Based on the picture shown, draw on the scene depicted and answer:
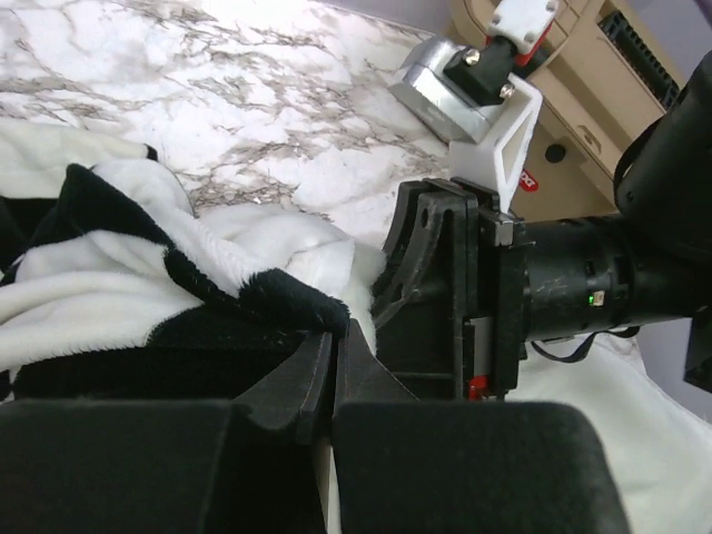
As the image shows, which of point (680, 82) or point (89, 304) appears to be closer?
point (89, 304)

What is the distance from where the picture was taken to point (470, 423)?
3.2cm

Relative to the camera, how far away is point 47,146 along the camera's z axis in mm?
380

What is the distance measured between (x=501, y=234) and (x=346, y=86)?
496 mm

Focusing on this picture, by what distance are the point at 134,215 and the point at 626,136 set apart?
539 millimetres

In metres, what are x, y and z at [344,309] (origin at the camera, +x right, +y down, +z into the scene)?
(-0.005, 0.011, 0.132)

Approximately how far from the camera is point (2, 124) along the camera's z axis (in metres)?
0.379

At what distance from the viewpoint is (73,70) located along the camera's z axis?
1.393 ft

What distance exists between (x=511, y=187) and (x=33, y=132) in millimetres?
421

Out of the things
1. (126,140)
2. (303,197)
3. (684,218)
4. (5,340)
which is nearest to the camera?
(5,340)

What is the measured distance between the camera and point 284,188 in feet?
1.643

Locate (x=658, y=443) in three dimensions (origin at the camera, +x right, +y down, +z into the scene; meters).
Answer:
(0.227, 0.130, 0.327)

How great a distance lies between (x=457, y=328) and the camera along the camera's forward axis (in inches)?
7.16

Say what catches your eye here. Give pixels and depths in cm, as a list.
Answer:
- pillowcase (106, 251): 14.9 cm

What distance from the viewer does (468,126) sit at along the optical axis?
0.176 metres

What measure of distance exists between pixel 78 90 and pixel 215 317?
0.415m

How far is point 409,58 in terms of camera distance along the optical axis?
18.1cm

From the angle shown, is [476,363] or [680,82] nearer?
[476,363]
